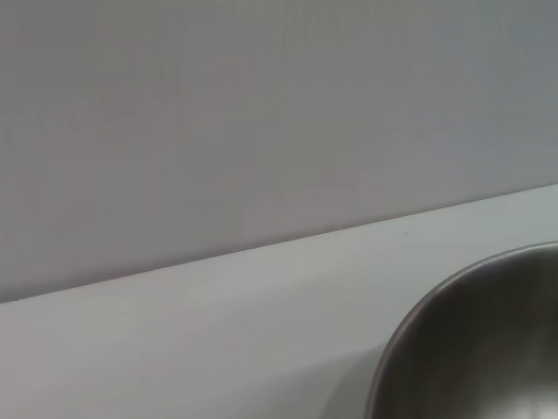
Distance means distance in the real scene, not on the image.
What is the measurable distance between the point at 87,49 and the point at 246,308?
174mm

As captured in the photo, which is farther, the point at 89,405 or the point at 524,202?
the point at 524,202

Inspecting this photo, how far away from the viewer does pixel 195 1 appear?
1.028ft

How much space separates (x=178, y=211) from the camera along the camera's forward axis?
397 millimetres

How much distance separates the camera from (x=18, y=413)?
13.49 inches

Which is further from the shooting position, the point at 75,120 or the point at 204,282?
the point at 204,282

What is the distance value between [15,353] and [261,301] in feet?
0.474

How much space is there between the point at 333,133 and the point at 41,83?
6.44 inches

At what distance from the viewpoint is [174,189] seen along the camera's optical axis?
387 millimetres

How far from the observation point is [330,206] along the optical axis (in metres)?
0.430

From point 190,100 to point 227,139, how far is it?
0.034 meters

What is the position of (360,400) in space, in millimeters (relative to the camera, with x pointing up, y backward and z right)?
(-101, -340, 43)

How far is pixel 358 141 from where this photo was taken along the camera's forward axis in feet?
1.306

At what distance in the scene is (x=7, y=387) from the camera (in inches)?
14.00

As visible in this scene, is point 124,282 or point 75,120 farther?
point 124,282

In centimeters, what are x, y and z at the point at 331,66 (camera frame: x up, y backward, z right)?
(7.9, -35.7, 2.9)

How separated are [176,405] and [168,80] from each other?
171mm

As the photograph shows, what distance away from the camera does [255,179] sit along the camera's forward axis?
396 millimetres

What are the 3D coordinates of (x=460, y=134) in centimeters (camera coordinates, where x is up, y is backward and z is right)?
(4.8, -41.6, 11.6)

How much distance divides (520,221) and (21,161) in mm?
313

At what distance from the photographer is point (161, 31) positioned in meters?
0.320
